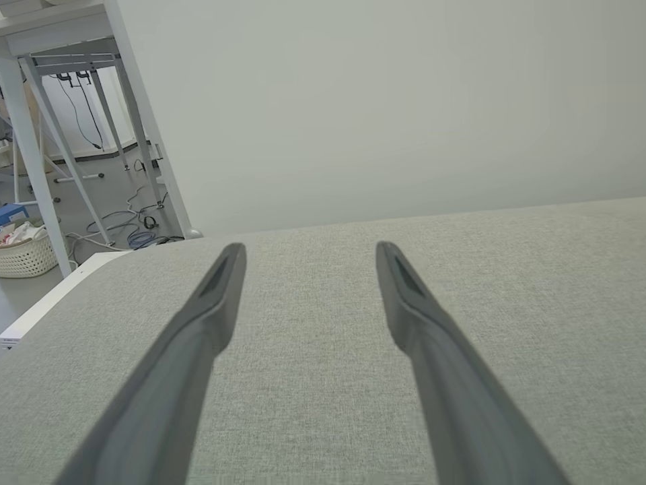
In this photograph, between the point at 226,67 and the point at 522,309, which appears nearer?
the point at 522,309

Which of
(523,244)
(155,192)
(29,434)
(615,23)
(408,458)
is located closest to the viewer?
(408,458)

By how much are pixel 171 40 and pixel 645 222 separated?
761 millimetres

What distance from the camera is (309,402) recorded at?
0.24m

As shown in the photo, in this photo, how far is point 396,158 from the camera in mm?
651

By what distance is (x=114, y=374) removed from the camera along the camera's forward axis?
275 millimetres

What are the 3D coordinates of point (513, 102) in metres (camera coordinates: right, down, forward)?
(0.331, -0.245, 0.579)

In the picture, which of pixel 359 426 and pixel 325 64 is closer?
pixel 359 426

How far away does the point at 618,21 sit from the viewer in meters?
0.50

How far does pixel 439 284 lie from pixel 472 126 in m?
0.41

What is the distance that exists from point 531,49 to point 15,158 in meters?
2.80

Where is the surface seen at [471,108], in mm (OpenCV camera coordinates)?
(263, -239, 590)

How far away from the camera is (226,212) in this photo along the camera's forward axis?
0.76m

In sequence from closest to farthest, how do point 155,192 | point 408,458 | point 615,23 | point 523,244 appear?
point 408,458 → point 523,244 → point 615,23 → point 155,192

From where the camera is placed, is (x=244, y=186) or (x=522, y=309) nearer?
(x=522, y=309)

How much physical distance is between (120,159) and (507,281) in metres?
3.08

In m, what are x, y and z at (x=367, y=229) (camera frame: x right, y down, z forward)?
(0.061, -0.019, 0.455)

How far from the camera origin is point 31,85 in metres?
1.04

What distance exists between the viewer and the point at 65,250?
1.04 m

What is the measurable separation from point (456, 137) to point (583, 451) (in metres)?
0.54

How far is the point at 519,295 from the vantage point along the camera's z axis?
0.30 metres

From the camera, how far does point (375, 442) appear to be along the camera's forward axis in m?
0.21

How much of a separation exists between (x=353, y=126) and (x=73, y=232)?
1588 millimetres
